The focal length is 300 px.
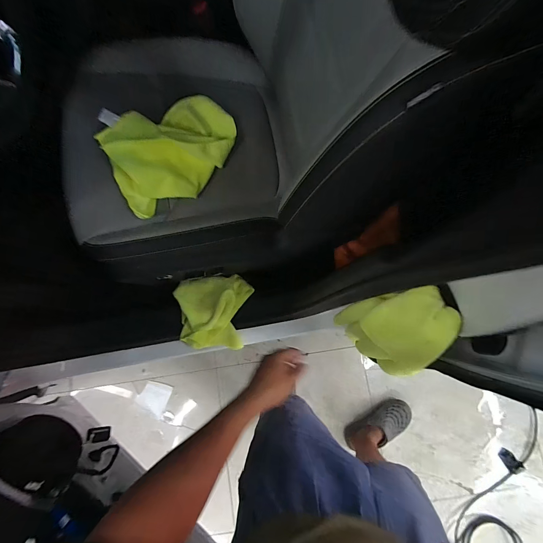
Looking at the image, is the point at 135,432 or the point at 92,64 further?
the point at 135,432

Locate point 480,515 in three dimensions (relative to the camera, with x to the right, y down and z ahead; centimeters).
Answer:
(80.8, 94.1, 115.2)

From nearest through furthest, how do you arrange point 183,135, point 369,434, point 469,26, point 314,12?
1. point 469,26
2. point 314,12
3. point 183,135
4. point 369,434

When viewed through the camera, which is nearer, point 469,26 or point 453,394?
point 469,26

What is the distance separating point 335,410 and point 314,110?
1.112m

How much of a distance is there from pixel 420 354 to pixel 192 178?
1.690ft

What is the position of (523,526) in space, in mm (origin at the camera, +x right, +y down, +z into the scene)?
(938, 948, 1108)

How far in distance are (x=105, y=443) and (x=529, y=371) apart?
33.43 inches

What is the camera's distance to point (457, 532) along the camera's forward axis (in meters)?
1.126

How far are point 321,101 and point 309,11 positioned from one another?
0.151 m

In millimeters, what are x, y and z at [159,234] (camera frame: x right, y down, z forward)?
(-226, -74, 603)

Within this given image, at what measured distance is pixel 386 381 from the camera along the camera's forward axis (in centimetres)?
121.0

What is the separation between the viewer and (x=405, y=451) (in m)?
1.177

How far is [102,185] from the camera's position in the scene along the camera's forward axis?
667 millimetres

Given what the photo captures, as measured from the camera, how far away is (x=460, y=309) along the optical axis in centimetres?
38.1

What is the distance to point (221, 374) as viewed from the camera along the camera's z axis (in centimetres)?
125.9

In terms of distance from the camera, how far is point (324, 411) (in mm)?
1209

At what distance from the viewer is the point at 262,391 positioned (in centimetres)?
47.1

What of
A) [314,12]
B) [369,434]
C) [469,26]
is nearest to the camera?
[469,26]

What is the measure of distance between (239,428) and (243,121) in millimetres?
637

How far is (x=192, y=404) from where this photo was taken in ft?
4.136

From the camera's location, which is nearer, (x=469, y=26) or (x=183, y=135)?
(x=469, y=26)

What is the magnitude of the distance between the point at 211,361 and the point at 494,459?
1183mm
